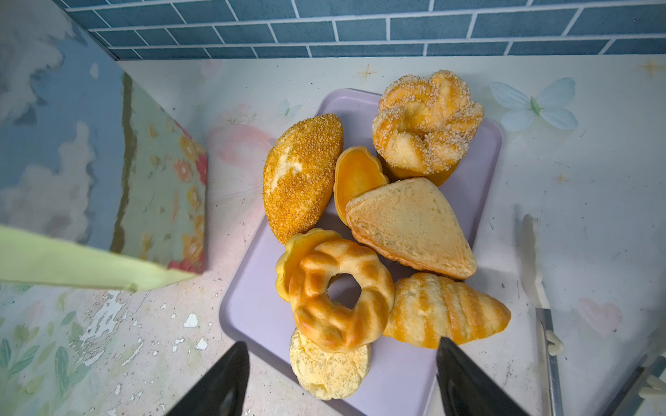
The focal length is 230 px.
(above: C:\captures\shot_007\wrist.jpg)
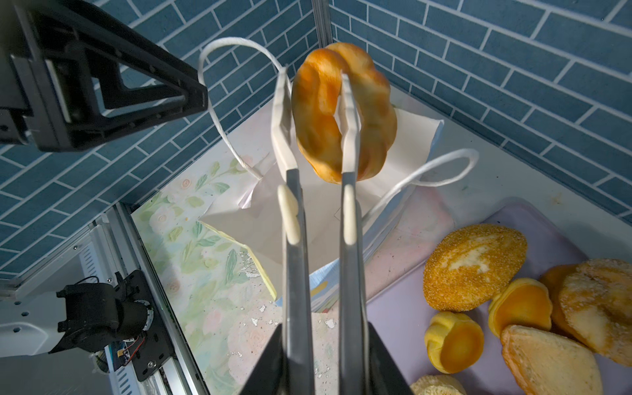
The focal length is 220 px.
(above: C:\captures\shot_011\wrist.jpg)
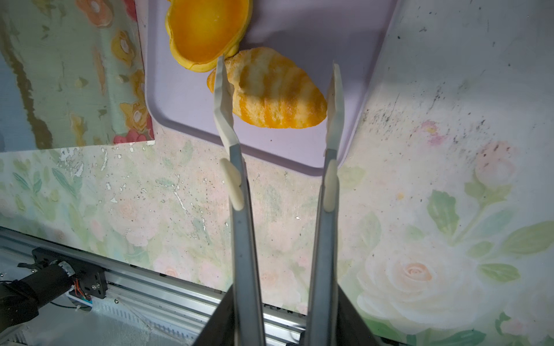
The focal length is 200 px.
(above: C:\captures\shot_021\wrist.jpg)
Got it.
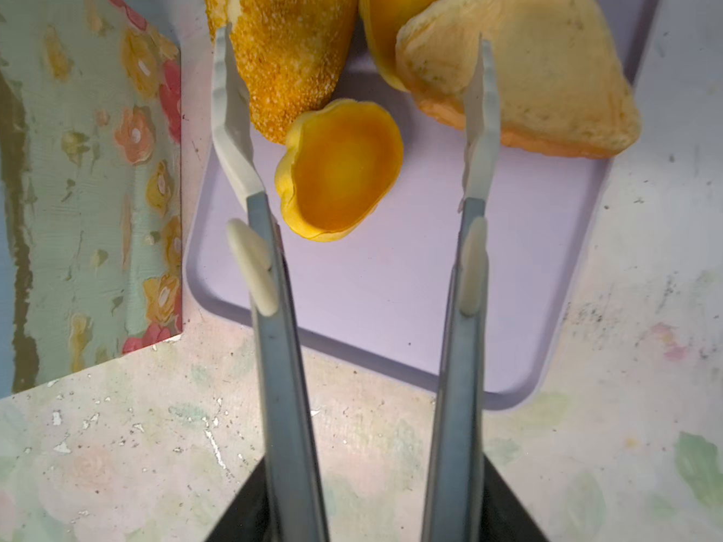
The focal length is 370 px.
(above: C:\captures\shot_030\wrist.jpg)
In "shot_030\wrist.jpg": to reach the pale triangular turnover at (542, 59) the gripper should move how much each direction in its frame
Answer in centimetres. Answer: It needs 10.0 cm right, 8.9 cm up and 16.6 cm forward.
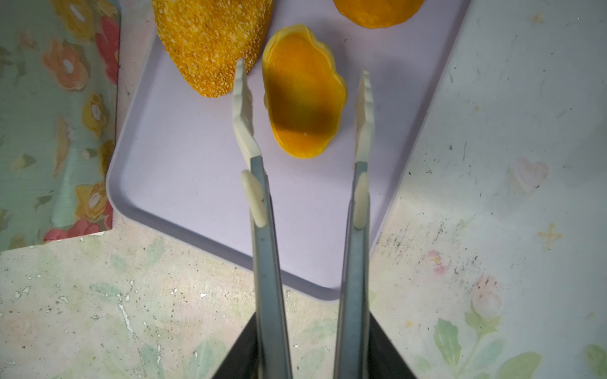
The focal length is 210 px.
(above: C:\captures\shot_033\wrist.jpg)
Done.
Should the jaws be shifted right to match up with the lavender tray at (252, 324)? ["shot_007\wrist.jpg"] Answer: No
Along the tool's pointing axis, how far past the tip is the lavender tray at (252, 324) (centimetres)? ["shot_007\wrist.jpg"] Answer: Around 15.4 cm forward.
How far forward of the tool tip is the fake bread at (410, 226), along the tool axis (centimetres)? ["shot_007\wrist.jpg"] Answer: I'd say 16.3 cm.
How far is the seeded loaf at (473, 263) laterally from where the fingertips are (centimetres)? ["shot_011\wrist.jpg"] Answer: Roughly 22.8 cm right.
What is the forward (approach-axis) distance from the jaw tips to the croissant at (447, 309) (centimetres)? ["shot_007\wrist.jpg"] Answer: Roughly 9.9 cm ahead of the tips.
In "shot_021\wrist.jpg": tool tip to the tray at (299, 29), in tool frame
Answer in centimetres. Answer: That's 2.2 cm right, 12.9 cm up and 18.9 cm forward.
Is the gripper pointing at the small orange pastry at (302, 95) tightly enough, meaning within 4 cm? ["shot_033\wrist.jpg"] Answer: No
